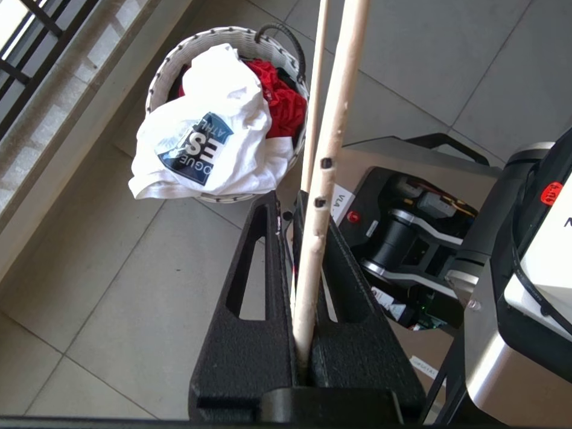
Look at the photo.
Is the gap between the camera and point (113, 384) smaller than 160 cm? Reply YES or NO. YES
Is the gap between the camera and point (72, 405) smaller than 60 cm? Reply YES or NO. NO
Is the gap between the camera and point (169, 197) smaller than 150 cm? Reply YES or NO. YES
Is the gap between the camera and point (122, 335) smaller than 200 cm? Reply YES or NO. YES
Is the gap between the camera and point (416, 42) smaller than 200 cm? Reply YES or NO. YES
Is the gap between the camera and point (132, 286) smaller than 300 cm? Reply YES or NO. YES
